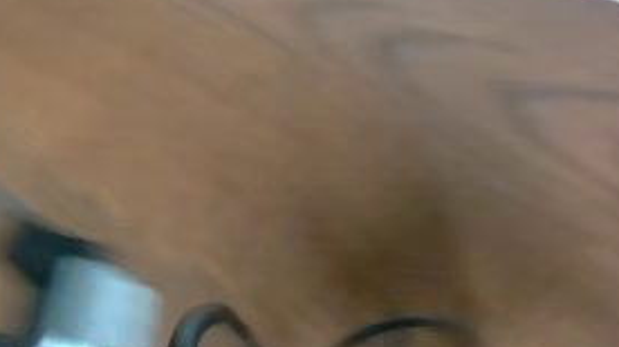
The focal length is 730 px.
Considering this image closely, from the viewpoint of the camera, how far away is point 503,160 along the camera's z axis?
1.903 feet

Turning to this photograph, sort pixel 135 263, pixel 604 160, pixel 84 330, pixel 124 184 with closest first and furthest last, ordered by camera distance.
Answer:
pixel 84 330
pixel 604 160
pixel 135 263
pixel 124 184

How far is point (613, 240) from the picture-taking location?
1.762 feet

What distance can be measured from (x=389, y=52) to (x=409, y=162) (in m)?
0.105

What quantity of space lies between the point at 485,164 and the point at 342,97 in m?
0.129

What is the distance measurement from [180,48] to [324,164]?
201 millimetres

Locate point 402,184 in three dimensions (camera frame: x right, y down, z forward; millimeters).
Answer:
(68, 9, 589)

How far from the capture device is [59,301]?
23.2cm

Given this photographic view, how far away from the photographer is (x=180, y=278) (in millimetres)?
596

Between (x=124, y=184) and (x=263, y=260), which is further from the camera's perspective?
(x=124, y=184)

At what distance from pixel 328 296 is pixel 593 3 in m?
0.301

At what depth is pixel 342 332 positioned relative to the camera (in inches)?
21.51

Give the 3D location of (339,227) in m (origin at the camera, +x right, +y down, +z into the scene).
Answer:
(0.021, 0.042, 0.585)

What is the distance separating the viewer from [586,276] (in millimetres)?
530

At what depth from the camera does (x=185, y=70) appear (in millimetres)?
694

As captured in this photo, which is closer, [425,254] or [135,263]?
[425,254]

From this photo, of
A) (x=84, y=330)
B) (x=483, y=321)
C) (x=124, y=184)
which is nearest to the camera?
(x=84, y=330)

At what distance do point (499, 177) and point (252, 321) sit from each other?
8.25 inches

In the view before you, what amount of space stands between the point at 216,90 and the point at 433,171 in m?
0.210

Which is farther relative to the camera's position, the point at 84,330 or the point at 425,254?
the point at 425,254

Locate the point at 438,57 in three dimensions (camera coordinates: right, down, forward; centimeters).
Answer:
(9.9, -9.3, 63.2)

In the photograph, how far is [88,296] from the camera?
0.784 ft

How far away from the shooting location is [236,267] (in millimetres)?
589
